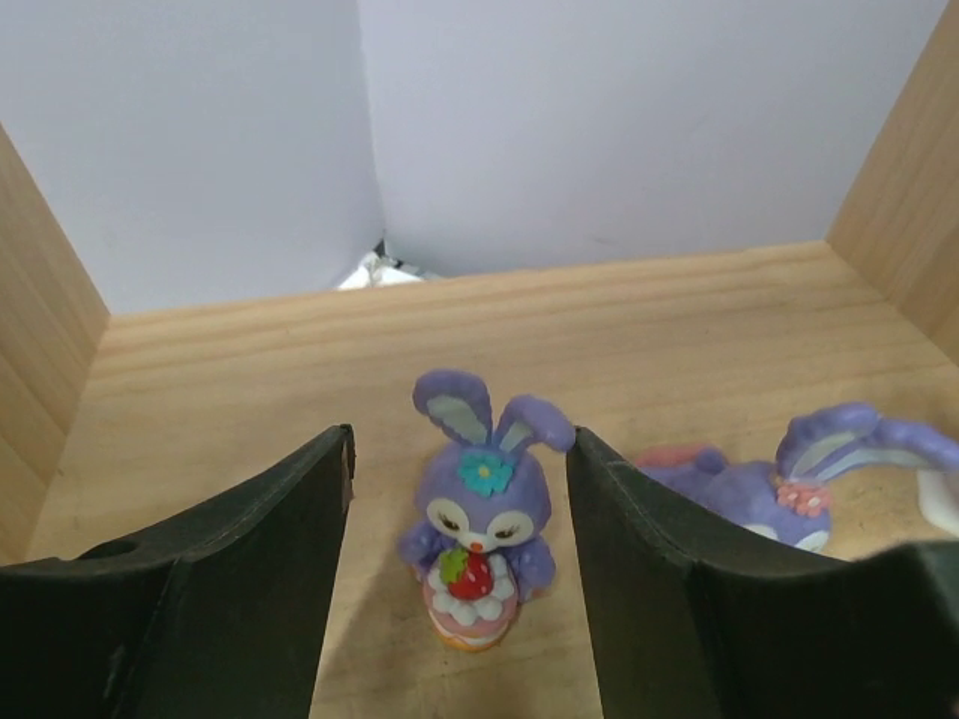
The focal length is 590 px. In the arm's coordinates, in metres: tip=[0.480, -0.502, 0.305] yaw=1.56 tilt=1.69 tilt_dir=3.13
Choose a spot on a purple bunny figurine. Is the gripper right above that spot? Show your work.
Purple bunny figurine: pixel (477, 553)
Spot straight below the gripper: (458, 440)
Offset right in the image ≈ 0.005 m
Offset up in the image ≈ -0.013 m
Image right, in the arm's axes = (cos(yaw), sin(yaw)) = (cos(1.56), sin(1.56)) = (0.011, 1.000)
Image up, in the arm's axes = (-sin(yaw), cos(yaw)) = (-1.000, 0.011)
Move = offset right · image right + offset up · image up = 0.005 · (0.011, 1.000) + (-0.013) · (-1.000, 0.011) = (0.013, 0.005) m
Target = tip + move = (0.480, -0.502) + (0.013, 0.005) = (0.493, -0.497) m
Distance to move = √(0.013² + 0.005²) = 0.014 m
Lined up (within 0.02 m)? 0.014 < 0.02, so yes
